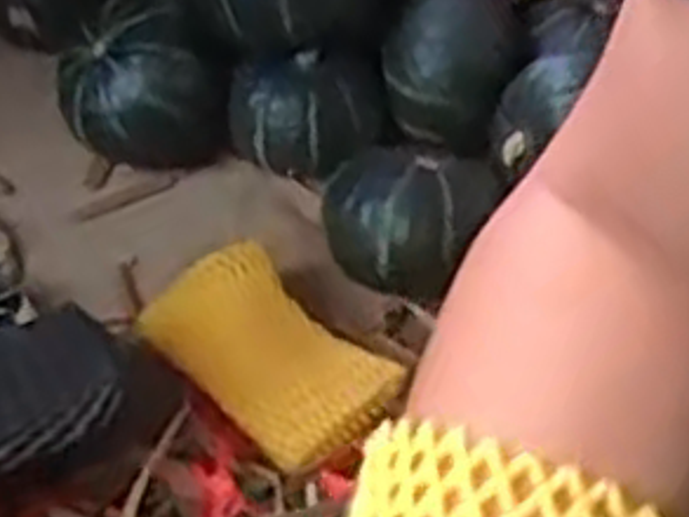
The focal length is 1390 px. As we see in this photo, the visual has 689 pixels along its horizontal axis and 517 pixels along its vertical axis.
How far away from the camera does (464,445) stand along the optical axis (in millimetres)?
363

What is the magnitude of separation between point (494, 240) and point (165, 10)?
356 mm

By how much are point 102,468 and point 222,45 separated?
8.99 inches

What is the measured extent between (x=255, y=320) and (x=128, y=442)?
0.277ft

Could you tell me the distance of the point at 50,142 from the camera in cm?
75.2

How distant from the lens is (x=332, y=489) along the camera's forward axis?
56.2cm

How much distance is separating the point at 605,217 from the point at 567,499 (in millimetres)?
77

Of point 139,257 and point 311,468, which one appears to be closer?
point 311,468

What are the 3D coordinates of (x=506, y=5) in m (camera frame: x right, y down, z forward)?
(0.089, -0.140, 0.759)

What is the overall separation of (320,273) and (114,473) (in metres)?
0.16

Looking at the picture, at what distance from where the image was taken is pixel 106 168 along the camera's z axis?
2.436 ft

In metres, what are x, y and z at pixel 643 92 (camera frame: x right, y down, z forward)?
(0.078, -0.043, 0.356)

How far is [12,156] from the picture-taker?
2.436 ft

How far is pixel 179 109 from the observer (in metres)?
0.71

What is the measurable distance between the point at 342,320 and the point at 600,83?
0.996ft

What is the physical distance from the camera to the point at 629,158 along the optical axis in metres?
0.37

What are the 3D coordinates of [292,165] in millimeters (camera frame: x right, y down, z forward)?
(-26, -48, 724)

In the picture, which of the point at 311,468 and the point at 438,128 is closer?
the point at 311,468

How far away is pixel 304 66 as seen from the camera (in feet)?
2.36

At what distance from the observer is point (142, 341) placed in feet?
2.09
